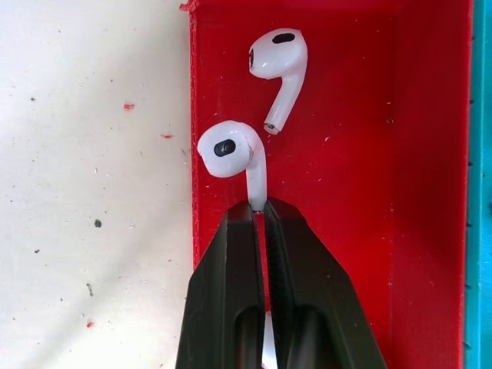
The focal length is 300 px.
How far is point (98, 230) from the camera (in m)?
0.114
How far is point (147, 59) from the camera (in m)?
0.108
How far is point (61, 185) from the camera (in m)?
0.111
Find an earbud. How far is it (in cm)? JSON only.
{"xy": [231, 149], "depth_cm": 9.3}
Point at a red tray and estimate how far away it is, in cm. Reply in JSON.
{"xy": [367, 154], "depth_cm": 11.7}
